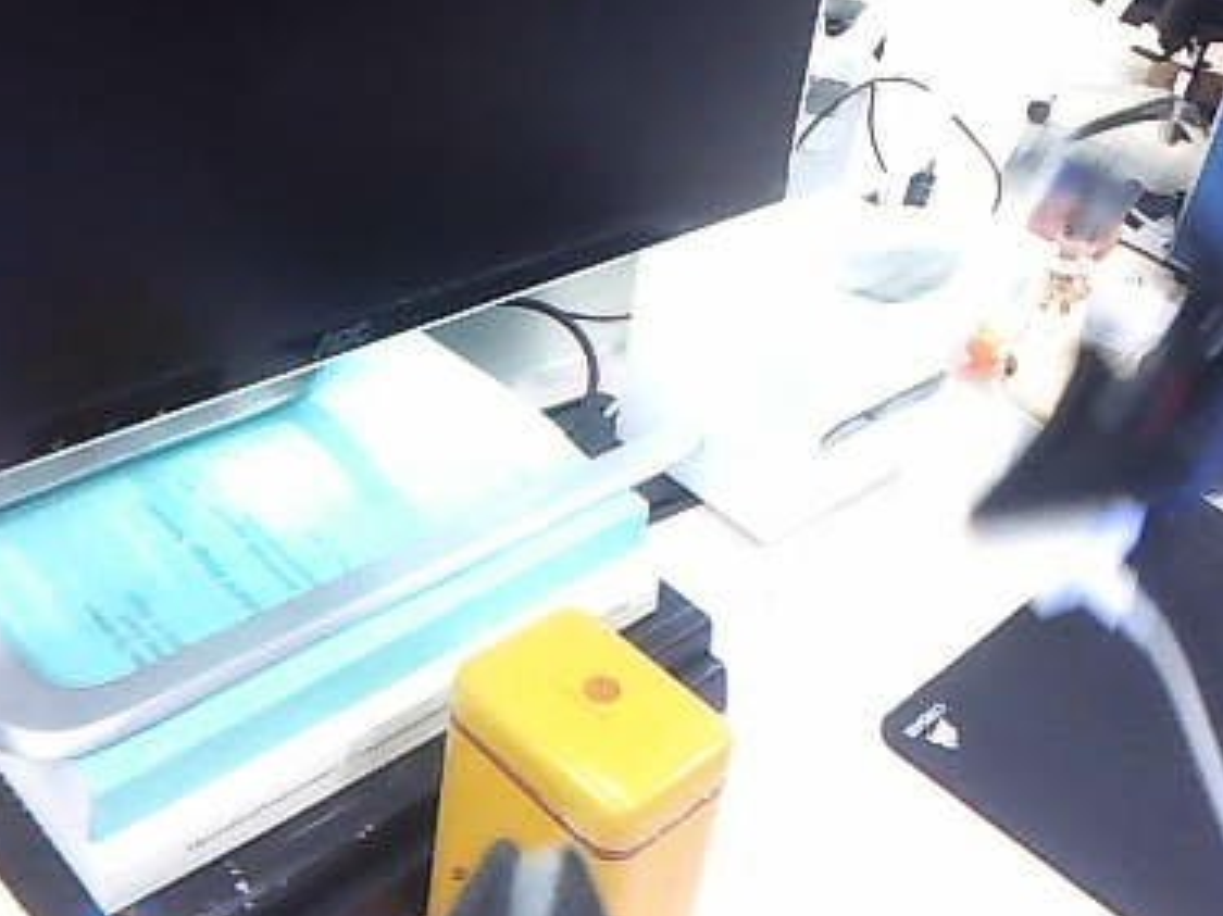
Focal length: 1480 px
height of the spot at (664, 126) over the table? The spot at (664, 126) is 23.8 cm above the table.
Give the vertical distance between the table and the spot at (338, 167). Relative to the table, the height of the spot at (338, 167) is 25.7 cm.
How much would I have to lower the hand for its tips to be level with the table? To bring its tips level with the table, the hand must descend 40.2 cm.
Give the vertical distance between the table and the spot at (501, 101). Relative to the table, the height of the spot at (501, 101) is 26.8 cm.
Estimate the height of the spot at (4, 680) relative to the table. Measured up from the table, the spot at (4, 680) is at 10.4 cm.
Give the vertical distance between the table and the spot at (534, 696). The spot at (534, 696) is 13.4 cm above the table.
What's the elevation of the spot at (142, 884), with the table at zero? The spot at (142, 884) is 5.8 cm above the table.
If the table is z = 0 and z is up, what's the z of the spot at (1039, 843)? The spot at (1039, 843) is 0.0 cm above the table.
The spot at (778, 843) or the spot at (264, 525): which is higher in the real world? The one that's higher is the spot at (264, 525).
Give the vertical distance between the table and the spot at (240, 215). The spot at (240, 215) is 24.8 cm above the table.
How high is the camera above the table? The camera is 48.1 cm above the table.
